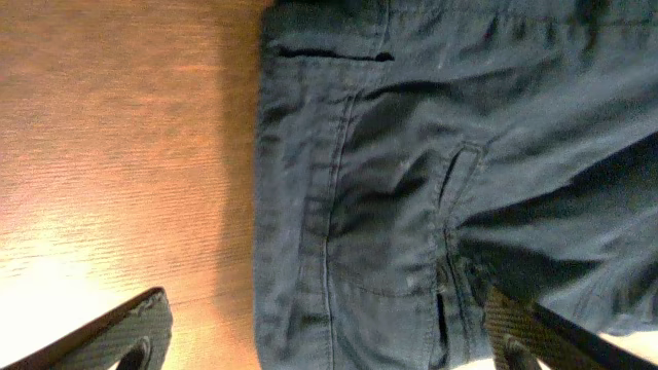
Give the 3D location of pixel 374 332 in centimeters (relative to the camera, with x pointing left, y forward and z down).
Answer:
(-2.5, 18.7, 8.2)

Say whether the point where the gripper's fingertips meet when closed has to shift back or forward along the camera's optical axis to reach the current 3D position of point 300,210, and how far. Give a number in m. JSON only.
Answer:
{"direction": "forward", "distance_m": 0.072}

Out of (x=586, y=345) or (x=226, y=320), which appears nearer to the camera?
(x=586, y=345)

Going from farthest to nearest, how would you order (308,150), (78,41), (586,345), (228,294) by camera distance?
1. (228,294)
2. (308,150)
3. (78,41)
4. (586,345)

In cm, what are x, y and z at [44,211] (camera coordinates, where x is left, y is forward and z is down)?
(11.6, 13.4, 1.0)

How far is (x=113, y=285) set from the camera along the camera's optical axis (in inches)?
6.16

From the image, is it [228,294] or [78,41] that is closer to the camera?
[78,41]

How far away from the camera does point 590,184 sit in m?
0.21

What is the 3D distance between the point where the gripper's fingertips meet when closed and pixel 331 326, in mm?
104

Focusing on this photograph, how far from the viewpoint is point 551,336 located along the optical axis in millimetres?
68

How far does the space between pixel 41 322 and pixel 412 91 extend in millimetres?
204

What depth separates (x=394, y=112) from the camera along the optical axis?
159mm

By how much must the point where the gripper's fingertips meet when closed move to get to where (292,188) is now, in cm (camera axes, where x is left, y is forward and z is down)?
(1.7, 6.6, -3.2)

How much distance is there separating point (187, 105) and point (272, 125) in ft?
0.12

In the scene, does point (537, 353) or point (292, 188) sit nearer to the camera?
point (537, 353)

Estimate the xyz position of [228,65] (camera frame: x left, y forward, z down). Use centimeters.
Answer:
(4.1, 13.2, -4.8)

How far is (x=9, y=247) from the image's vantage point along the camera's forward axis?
13.6 cm

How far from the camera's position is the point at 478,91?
16.6 cm

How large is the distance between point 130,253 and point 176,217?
0.090 ft

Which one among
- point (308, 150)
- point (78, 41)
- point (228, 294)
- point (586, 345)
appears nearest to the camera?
point (586, 345)

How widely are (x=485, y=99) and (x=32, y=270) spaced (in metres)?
0.22

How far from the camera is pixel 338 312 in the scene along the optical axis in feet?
0.61

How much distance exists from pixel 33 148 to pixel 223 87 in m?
0.07

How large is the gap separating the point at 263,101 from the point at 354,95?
41 millimetres

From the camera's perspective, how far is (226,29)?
4.98 inches

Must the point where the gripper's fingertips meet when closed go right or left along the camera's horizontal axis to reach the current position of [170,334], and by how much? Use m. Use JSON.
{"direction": "left", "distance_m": 0.046}

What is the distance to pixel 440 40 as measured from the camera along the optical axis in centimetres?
15.0
